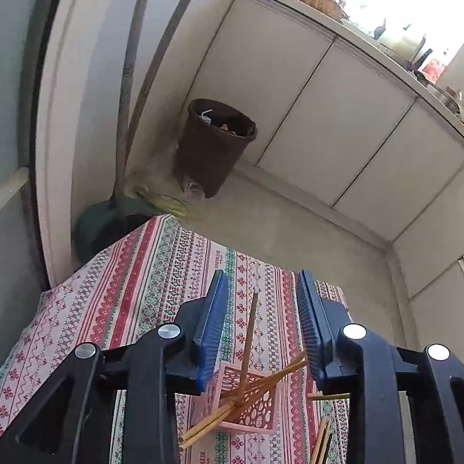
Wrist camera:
the brown waste bin width, estimated: 21.2 centimeters
the pink lattice holder near (259, 419) / the brown waste bin near (208, 151) distance: 78.9 centimeters
closer to viewer the pink lattice holder vs the brown waste bin: the pink lattice holder
